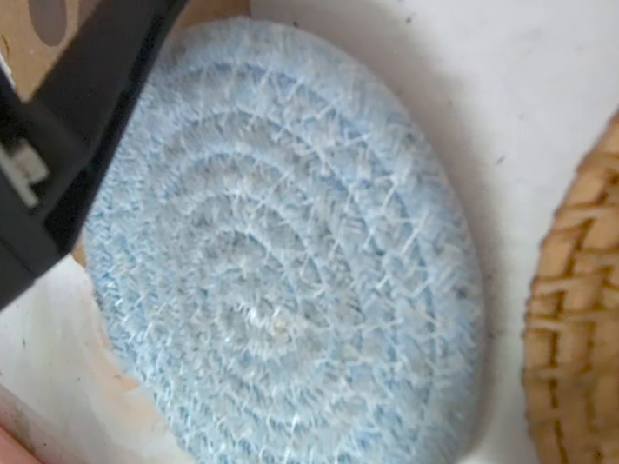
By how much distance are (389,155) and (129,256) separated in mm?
81

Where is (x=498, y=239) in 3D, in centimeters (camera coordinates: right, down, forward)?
(3.2, 0.1, 9.5)

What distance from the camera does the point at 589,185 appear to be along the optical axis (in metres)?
0.079

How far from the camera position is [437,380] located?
0.335 ft

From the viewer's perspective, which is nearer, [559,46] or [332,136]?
[559,46]

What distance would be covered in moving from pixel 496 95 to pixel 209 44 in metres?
0.060

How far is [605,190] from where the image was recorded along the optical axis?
7.8cm

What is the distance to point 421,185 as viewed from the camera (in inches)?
3.84

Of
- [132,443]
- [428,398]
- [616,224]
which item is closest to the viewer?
[616,224]

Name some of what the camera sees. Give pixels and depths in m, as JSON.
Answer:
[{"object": "grey-blue coaster", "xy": [282, 296], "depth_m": 0.122}]

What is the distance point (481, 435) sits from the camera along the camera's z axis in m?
0.103

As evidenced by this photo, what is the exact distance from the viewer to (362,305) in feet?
0.356

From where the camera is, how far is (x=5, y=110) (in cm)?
9.2

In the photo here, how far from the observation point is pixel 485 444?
102 millimetres

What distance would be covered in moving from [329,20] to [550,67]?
0.148ft

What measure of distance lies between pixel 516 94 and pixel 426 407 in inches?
2.10

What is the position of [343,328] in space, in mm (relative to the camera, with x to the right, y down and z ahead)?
(7, 18, 112)

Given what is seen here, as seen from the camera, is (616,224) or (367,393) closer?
(616,224)
